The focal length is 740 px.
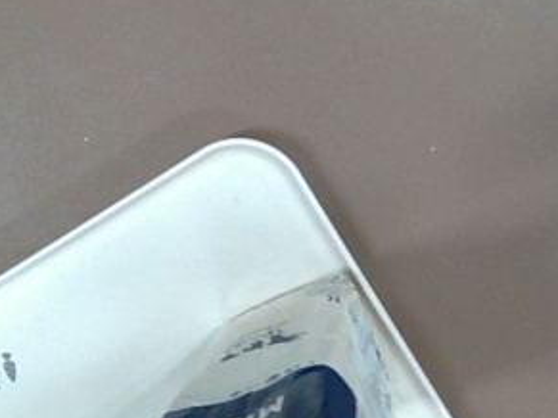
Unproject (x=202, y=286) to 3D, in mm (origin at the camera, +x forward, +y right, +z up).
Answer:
(384, -39, -40)

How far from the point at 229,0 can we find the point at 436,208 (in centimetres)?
14.4

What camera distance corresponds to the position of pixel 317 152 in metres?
0.37

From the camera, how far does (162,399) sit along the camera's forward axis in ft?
1.31

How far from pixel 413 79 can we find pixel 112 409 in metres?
0.23

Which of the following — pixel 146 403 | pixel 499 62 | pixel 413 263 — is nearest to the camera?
pixel 499 62

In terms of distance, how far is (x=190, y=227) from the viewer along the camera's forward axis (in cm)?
37.8

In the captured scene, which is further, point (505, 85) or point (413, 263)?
point (413, 263)

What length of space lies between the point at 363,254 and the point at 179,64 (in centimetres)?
13.2

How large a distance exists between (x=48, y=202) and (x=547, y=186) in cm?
25.3

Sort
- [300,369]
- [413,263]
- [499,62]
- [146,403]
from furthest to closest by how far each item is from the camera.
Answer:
1. [146,403]
2. [413,263]
3. [499,62]
4. [300,369]

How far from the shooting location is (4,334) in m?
0.40

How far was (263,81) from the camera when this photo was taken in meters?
0.36

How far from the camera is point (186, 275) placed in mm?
384

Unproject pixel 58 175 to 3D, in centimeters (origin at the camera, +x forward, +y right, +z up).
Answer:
(38.6, -11.3, 1.7)

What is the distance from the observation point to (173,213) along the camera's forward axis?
1.239ft

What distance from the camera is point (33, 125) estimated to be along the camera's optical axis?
15.04 inches

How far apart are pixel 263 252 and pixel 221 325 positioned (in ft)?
0.15

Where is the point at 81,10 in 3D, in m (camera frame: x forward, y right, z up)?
(0.367, -0.097, 0.098)

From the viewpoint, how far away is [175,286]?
38.5cm

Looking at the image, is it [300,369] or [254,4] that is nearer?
[300,369]

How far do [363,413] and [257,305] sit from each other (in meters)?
0.12

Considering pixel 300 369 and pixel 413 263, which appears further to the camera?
pixel 413 263
